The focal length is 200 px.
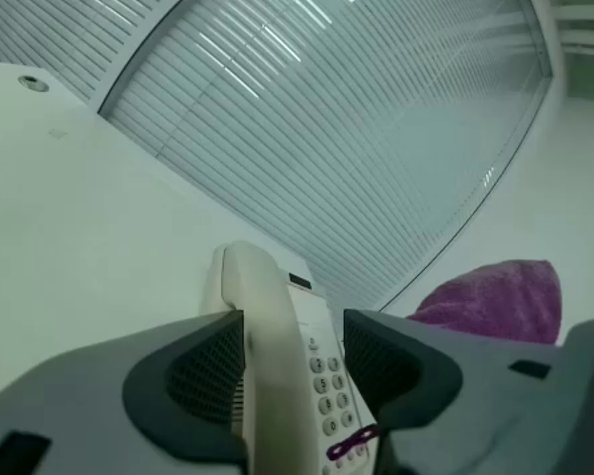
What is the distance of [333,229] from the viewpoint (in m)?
0.567

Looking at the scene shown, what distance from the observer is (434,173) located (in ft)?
1.805

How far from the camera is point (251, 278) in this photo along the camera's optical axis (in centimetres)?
15.6

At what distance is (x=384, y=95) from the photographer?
1.305ft

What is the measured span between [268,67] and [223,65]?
0.094 metres

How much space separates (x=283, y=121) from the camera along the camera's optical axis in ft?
1.291

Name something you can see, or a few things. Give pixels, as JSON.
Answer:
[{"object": "cloth", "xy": [498, 301]}]

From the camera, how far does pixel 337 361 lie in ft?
0.688

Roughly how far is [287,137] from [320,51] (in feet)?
0.693

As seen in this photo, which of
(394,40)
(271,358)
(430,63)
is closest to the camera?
(271,358)

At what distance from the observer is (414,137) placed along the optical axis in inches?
18.63

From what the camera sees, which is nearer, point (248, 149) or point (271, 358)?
point (271, 358)

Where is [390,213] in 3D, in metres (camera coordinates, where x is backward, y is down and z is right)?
(-0.588, -0.071, 0.293)

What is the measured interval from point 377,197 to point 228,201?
1.335 ft

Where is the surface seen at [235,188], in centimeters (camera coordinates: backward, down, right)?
(-44.7, -11.3, -14.5)

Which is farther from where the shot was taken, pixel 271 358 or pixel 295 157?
pixel 295 157

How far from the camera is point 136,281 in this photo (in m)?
0.172

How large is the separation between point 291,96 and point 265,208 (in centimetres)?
26.8
